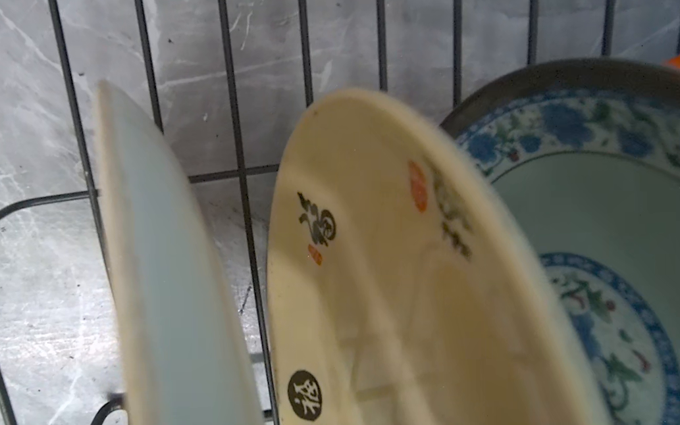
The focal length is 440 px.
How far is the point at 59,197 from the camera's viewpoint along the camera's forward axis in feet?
0.531

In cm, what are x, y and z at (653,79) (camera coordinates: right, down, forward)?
(6.0, -2.5, 10.0)

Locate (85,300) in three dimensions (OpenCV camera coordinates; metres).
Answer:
(-0.110, 0.036, 0.175)

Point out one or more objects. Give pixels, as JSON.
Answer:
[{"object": "lettered cream plate", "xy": [417, 351]}]

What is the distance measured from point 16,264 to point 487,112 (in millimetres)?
184

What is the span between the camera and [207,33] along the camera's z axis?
16.0 cm

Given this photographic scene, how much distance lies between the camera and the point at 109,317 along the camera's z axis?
0.179 meters

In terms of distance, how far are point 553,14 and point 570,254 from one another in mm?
102

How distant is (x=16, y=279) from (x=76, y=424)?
0.072 meters

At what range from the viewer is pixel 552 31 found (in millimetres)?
192

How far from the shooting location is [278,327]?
7.17 inches

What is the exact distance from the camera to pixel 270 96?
0.563ft

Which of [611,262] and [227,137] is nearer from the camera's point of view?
[611,262]

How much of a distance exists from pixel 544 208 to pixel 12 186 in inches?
7.40

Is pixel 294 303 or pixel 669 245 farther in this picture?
pixel 294 303

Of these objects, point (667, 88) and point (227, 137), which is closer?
point (667, 88)

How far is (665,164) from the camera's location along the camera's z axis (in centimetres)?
10.7

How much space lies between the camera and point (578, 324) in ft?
0.438
